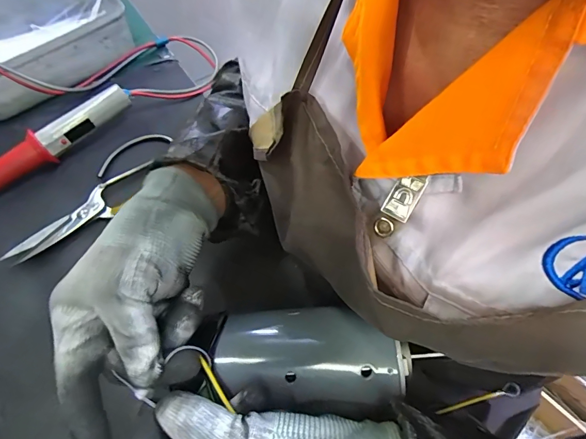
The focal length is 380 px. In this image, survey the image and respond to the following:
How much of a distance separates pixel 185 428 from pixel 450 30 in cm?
22.7

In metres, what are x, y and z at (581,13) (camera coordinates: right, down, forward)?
(0.081, -0.058, 0.104)

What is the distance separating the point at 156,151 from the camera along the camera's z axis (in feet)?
1.456

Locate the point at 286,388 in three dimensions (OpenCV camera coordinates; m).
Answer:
(-0.004, 0.109, 0.250)

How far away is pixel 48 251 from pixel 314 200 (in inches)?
12.17

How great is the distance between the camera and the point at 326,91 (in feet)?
0.681

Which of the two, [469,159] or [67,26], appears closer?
[469,159]

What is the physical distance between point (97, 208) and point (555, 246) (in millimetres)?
408

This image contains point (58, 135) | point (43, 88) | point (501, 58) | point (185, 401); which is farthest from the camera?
point (43, 88)

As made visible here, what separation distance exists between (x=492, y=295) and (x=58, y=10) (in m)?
0.680

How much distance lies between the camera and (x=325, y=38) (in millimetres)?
194

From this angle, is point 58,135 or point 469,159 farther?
point 58,135

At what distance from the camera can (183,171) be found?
0.880 ft

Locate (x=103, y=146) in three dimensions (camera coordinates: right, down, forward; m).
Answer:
(-0.219, -0.085, 0.449)

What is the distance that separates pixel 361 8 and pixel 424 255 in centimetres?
11.5

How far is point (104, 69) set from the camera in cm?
52.2

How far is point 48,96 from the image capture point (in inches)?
19.83

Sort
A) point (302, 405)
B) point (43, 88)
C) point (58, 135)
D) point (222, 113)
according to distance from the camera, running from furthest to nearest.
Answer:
1. point (43, 88)
2. point (58, 135)
3. point (222, 113)
4. point (302, 405)

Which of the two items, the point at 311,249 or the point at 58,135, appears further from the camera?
the point at 58,135

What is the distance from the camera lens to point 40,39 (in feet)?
1.875

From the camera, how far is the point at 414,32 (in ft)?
0.540

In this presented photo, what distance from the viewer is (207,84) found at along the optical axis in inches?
20.00

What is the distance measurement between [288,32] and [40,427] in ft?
1.137
